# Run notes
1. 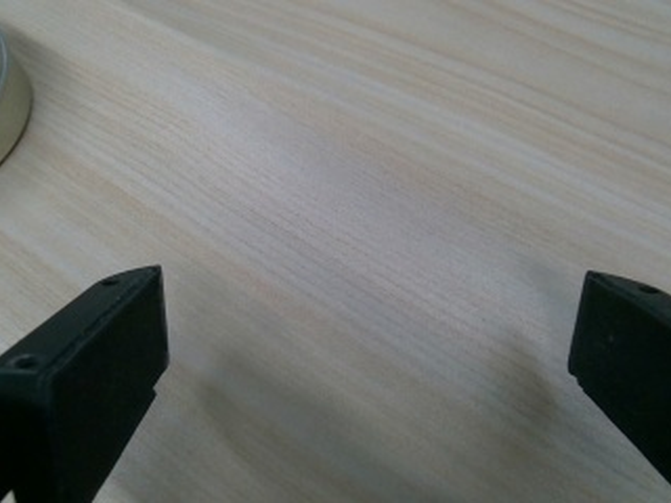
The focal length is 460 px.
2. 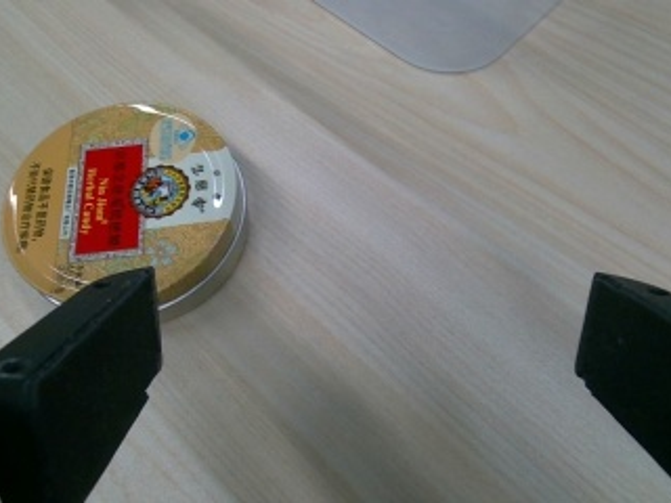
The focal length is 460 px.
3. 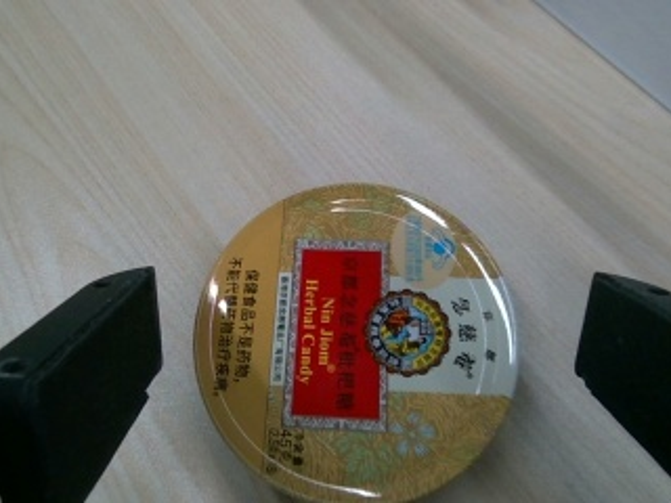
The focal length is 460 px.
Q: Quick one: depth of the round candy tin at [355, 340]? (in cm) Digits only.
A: 9.7
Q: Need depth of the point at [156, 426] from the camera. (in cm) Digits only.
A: 11.4
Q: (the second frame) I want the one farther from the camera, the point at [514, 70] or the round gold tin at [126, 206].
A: point at [514, 70]
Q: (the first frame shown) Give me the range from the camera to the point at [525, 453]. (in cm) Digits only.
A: 10.0
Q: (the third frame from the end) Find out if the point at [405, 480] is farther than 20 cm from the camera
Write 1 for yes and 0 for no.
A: 0
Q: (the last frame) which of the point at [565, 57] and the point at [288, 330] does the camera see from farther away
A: point at [565, 57]
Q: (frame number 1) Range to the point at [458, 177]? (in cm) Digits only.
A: 12.8
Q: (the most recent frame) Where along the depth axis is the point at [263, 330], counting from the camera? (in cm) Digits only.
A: 9.8
